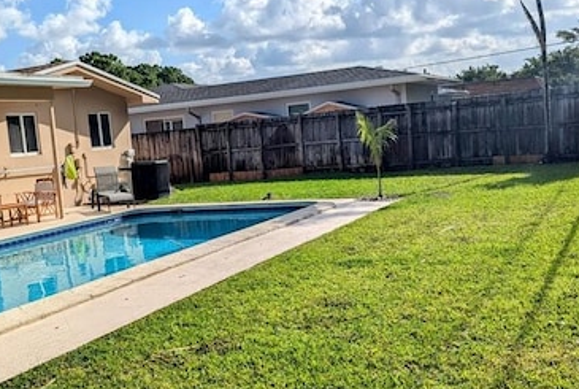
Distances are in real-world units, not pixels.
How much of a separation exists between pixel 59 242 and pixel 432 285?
9261 mm

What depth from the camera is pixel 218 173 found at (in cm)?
2290

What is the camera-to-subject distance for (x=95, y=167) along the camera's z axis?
18611mm

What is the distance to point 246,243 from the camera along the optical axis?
997 cm

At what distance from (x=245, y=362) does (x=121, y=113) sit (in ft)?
54.7

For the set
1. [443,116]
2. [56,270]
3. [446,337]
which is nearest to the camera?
[446,337]

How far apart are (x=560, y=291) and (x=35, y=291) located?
663 centimetres

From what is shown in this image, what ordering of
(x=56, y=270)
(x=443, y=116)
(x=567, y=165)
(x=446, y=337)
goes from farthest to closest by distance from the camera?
(x=443, y=116) > (x=567, y=165) > (x=56, y=270) > (x=446, y=337)

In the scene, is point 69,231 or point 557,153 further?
point 557,153

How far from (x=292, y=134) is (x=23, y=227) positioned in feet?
33.3

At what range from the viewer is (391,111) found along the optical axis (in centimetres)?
2057

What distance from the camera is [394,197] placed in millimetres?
14076

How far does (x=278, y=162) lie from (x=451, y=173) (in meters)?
6.17

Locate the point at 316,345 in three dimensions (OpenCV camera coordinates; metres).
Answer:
(0.19, 1.10, 4.87)

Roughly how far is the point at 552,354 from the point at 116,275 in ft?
17.2

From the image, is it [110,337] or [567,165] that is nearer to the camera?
[110,337]

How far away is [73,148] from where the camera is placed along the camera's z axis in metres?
18.1

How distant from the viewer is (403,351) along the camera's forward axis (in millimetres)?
4605

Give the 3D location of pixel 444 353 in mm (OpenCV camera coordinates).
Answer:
(1045, 1069, 4530)

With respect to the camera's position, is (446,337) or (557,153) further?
(557,153)

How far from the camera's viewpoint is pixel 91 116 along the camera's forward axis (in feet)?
62.0

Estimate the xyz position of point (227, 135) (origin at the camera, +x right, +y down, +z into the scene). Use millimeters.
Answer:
(-2056, -1924, 22558)

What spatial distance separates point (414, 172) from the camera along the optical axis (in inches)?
768
